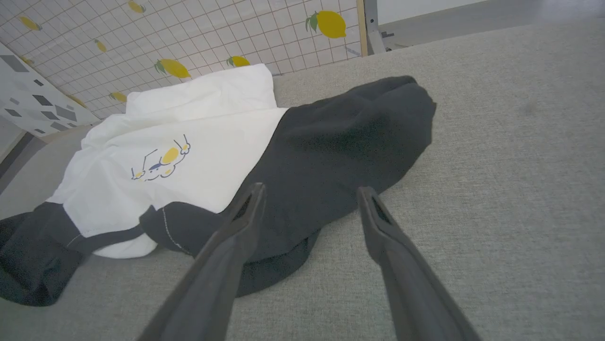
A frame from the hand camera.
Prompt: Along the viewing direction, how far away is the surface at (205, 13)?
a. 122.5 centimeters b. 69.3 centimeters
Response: b

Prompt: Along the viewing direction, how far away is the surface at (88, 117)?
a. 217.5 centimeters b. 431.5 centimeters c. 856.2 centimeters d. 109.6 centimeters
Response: d

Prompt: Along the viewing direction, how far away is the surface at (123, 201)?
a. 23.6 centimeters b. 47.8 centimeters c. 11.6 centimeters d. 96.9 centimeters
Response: a

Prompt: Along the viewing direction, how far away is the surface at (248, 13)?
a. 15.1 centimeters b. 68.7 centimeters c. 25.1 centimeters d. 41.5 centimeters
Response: b

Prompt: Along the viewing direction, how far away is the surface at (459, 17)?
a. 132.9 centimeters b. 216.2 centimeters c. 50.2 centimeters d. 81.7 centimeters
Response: d

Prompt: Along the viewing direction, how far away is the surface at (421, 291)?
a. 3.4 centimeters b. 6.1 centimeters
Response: b

